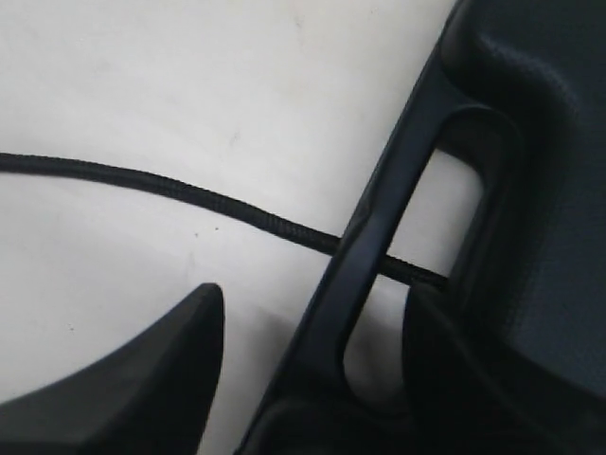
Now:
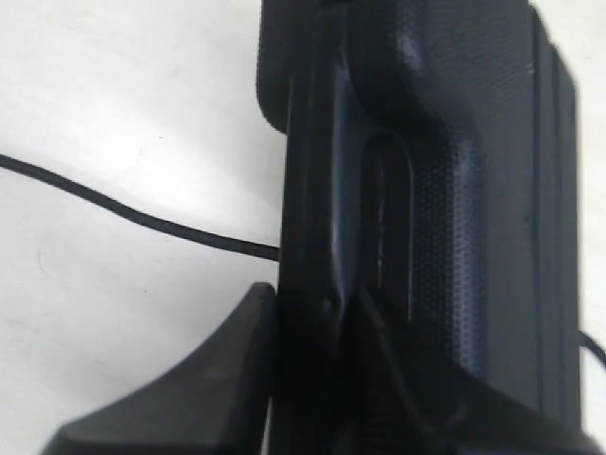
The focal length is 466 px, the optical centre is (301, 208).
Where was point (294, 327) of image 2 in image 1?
moved
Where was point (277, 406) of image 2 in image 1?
moved
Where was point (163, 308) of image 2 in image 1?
out of view
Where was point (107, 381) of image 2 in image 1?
out of view
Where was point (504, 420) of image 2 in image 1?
on the gripper
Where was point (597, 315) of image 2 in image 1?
out of view
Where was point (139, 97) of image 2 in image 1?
[192, 166]
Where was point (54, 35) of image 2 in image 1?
[70, 89]
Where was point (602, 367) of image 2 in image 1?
out of view
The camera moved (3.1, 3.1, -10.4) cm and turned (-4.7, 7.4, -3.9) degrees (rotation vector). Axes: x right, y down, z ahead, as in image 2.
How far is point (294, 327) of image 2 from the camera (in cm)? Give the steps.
Match in image 1: it moved, so can't triangulate
Depth by eye: about 10.7 cm
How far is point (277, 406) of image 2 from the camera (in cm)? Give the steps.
Match in image 1: it moved, so can't triangulate
Depth by eye: about 10.7 cm
